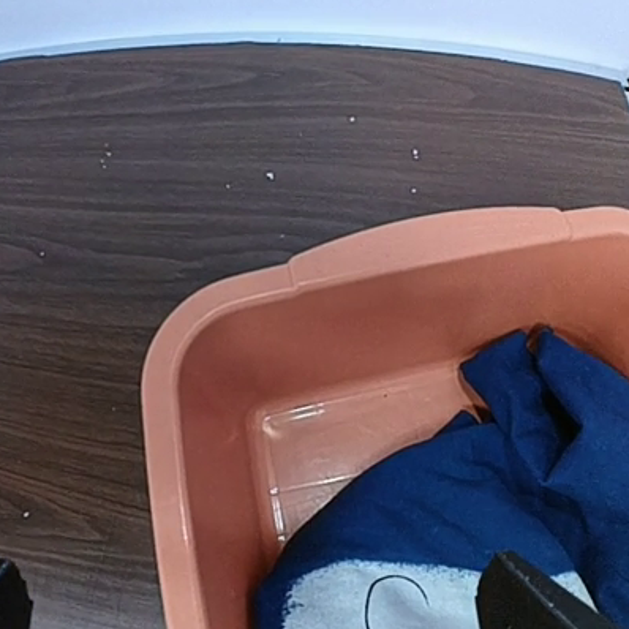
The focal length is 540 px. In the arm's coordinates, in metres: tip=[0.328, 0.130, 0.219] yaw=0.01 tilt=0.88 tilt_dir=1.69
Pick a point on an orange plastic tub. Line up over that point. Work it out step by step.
Orange plastic tub: at (299, 369)
Going straight down, the gripper lands at: (296, 570)
Error right in the image ≈ 0.004 m
Error up in the image ≈ 0.105 m
Image right, in the arm's axes = (cos(yaw), sin(yaw)) = (cos(0.01), sin(0.01)) = (1.000, 0.010)
Image up, in the arm's axes = (-sin(yaw), cos(yaw)) = (-0.010, 1.000)
Move = error right × image right + error up × image up = 0.004 × (1.000, 0.010) + 0.105 × (-0.010, 1.000) = (0.003, 0.105) m
Goal = tip + move = (0.328, 0.130) + (0.003, 0.105) = (0.331, 0.235) m
Length of the move = √(0.003² + 0.105²) = 0.105 m
Lined up before moving (within 0.02 m)? 0.105 ≥ 0.02, so no
